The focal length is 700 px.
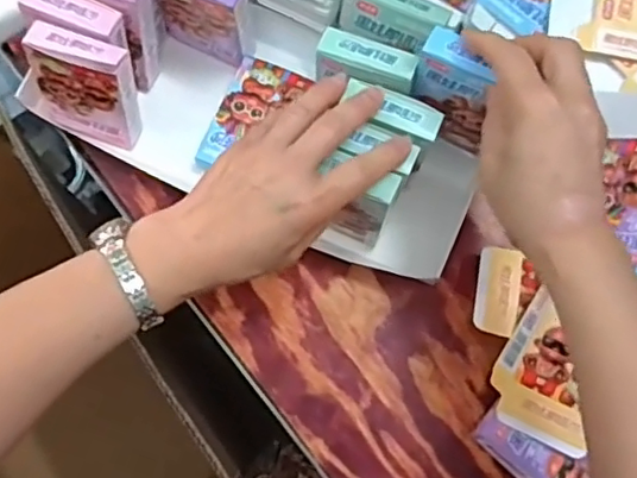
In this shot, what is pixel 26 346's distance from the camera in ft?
1.172

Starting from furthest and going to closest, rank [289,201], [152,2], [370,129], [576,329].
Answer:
[152,2] > [370,129] > [289,201] > [576,329]

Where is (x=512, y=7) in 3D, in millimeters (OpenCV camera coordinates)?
(137, -163, 494)

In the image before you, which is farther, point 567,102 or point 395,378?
point 395,378

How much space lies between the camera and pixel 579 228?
1.210 ft

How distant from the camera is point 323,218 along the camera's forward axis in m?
0.408

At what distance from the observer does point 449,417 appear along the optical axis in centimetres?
50.1

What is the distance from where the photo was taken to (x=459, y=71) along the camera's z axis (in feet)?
1.424

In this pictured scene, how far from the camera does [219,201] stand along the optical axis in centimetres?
39.7

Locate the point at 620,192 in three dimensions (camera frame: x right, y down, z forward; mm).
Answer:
(203, -32, 473)

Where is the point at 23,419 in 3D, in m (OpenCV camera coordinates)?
(-0.149, 0.091, 0.354)

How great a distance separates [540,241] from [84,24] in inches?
12.61

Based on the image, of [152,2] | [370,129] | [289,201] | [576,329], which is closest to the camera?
[576,329]

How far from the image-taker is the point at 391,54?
45.7 centimetres

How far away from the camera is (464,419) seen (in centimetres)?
50.7

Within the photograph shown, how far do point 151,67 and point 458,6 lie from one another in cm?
23.1

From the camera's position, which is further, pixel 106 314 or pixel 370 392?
pixel 370 392

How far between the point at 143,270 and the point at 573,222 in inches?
9.01

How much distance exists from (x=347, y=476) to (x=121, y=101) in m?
0.306

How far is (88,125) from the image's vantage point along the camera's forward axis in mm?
515

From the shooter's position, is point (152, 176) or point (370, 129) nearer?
point (370, 129)

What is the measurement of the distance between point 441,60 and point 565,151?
10.6 centimetres

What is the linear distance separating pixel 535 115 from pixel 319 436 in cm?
26.9
